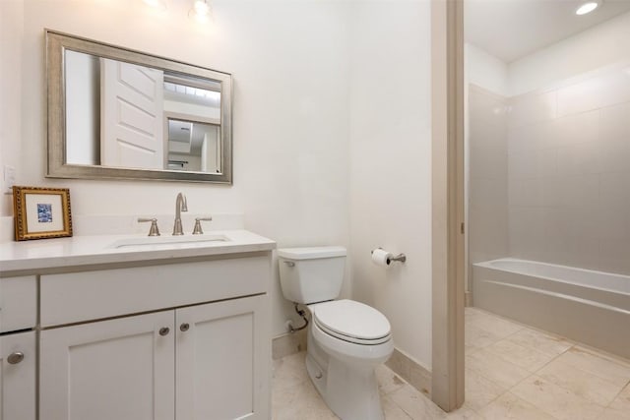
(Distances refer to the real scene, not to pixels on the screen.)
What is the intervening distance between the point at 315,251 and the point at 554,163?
100 inches

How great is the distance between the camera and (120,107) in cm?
122

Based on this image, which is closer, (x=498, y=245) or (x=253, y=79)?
(x=253, y=79)

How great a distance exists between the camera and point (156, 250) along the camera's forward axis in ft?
2.59

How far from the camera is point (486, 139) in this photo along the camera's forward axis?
8.22ft

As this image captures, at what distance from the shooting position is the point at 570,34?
2.20m

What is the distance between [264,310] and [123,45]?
145cm

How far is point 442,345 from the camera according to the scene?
3.82 ft

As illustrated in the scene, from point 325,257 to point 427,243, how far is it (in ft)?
1.88

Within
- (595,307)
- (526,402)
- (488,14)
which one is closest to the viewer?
(526,402)

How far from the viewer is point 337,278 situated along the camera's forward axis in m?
1.52

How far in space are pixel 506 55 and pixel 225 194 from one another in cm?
310

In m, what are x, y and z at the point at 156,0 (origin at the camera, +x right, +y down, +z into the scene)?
(-0.81, -1.06, 1.25)

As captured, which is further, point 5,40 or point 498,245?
point 498,245

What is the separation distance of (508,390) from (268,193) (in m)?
1.70

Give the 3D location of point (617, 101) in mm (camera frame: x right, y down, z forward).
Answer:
(2466, -882, 1997)

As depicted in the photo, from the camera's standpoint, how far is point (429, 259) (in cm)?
124

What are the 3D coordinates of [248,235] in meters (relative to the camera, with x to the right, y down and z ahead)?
(-0.33, 0.13, 1.22)

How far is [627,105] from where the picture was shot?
1953 millimetres

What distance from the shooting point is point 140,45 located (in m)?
1.26

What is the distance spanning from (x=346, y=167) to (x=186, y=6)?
1.34 m

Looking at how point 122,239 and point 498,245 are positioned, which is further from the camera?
point 498,245

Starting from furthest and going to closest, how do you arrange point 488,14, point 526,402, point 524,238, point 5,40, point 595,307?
point 524,238, point 488,14, point 595,307, point 526,402, point 5,40
